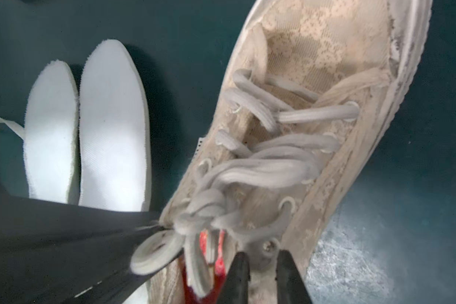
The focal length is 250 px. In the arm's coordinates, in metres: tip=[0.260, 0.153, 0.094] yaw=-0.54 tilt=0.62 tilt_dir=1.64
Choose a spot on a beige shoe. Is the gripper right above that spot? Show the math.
Beige shoe: at (322, 65)
Spot straight below the gripper: (255, 269)
Error right in the picture ~ 0.020 m
Error up in the picture ~ 0.084 m
Picture right, in the arm's axes = (cos(yaw), sin(yaw)) = (cos(-0.54), sin(-0.54)) = (0.858, -0.514)
Picture up, in the arm's axes = (-sin(yaw), cos(yaw)) = (0.514, 0.858)
Move = error right * picture right + error up * picture up = 0.020 * (0.858, -0.514) + 0.084 * (0.514, 0.858) = (0.060, 0.062) m
New position = tip + move = (0.260, 0.153) + (0.060, 0.062) = (0.320, 0.215) m
Length of the move = sqrt(0.060**2 + 0.062**2) = 0.086 m
Lined up (within 0.02 m)? 0.086 >= 0.02, so no
